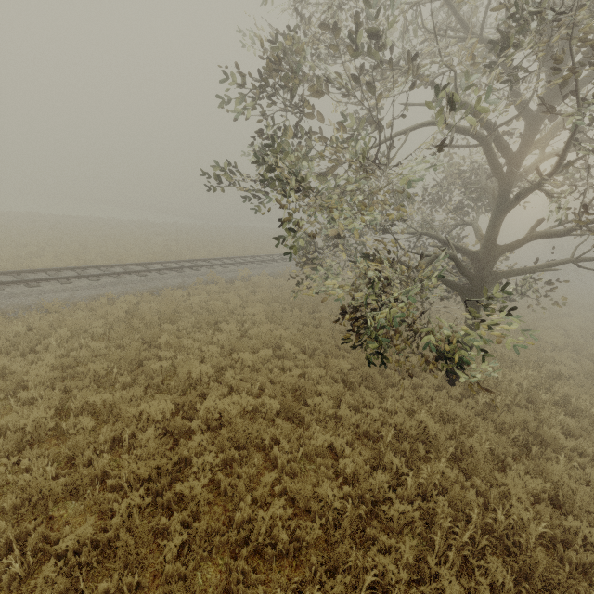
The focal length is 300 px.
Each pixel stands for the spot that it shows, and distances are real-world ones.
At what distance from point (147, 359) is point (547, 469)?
10.2 meters

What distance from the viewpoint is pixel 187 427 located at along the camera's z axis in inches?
249

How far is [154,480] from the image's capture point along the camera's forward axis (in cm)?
514

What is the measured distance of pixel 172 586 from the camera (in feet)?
12.3

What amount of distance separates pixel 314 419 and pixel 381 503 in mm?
2229

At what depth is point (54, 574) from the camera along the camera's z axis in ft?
11.4

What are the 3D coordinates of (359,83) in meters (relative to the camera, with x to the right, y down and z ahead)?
(1.23, -4.19, 5.82)

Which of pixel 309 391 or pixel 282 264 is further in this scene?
pixel 282 264

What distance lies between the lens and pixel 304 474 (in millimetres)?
5965

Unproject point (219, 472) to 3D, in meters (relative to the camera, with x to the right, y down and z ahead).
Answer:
(-1.43, 3.25, 5.48)

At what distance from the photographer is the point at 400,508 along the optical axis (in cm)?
478

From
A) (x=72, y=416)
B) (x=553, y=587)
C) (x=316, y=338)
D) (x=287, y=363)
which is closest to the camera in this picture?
(x=553, y=587)

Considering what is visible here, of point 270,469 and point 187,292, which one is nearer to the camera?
point 270,469

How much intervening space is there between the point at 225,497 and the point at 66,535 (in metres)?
2.27

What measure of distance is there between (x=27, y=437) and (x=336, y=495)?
580 cm

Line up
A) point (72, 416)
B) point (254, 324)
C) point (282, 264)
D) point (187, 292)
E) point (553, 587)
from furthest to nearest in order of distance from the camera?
point (282, 264) > point (187, 292) > point (254, 324) > point (72, 416) > point (553, 587)

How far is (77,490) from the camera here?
490cm

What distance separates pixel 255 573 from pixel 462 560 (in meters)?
3.04

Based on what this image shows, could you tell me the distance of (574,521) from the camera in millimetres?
5203

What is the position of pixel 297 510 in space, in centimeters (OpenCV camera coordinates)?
(1, 376, 525)

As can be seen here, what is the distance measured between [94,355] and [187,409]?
3757 millimetres

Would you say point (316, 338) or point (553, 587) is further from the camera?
point (316, 338)
